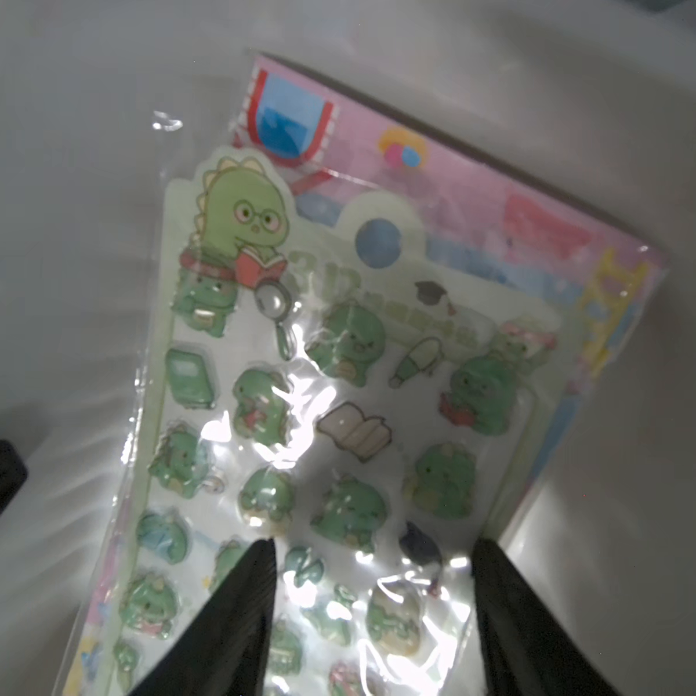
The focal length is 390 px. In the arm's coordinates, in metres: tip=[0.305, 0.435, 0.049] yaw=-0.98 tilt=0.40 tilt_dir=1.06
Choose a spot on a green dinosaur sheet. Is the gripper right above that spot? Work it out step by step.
Green dinosaur sheet: pixel (321, 392)
Going straight down, the gripper lands at: (382, 557)
Gap right in the picture ≈ -0.015 m
Gap up in the picture ≈ 0.039 m
Picture right, in the arm's axes = (cos(yaw), sin(yaw)) = (cos(-0.98), sin(-0.98)) = (0.557, -0.830)
Picture up, in the arm's axes = (-sin(yaw), cos(yaw)) = (0.830, 0.557)
Move = gap right * picture right + gap up * picture up = -0.015 * (0.557, -0.830) + 0.039 * (0.830, 0.557) = (0.024, 0.034) m
New position = tip + move = (0.305, 0.435) + (0.024, 0.034) = (0.329, 0.469) m
Distance to move = sqrt(0.024^2 + 0.034^2) = 0.042 m
Lined up (within 0.02 m)? 0.042 >= 0.02, so no
